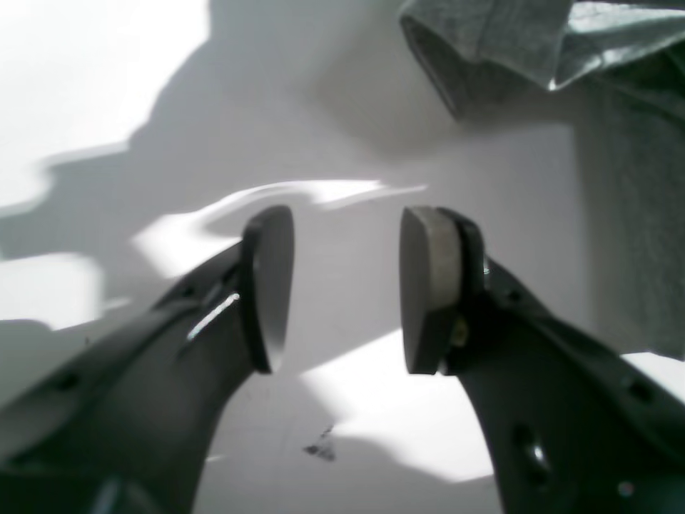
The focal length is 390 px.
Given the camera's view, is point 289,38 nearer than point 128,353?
No

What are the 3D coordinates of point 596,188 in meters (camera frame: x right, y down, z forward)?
(0.111, -0.030, 0.166)

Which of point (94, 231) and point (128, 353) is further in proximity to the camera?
point (94, 231)

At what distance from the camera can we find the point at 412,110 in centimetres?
17.0

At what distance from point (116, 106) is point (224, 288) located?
145mm

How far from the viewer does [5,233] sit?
19.4cm

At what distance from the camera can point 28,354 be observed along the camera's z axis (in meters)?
0.20

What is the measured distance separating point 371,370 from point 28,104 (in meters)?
0.21

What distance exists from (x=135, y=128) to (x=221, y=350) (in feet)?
0.47

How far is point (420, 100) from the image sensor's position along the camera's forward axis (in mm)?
170

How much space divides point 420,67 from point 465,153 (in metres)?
0.04

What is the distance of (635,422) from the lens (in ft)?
0.16

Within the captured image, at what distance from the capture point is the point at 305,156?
0.577 feet

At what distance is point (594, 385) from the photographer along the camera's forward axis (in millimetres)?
57

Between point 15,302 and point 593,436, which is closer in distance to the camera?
point 593,436

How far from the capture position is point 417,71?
16.9cm

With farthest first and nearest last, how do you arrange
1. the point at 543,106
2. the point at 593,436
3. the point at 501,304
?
the point at 543,106 → the point at 501,304 → the point at 593,436

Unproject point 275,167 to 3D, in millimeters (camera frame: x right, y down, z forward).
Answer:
(-30, -41, 177)

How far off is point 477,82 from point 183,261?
6.02 inches

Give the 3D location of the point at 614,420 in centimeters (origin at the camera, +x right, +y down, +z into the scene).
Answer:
(3.8, 2.3, 5.2)

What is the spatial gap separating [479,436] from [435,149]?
0.443 feet

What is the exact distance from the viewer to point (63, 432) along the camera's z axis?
4.9cm

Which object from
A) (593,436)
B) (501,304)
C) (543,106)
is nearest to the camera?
(593,436)
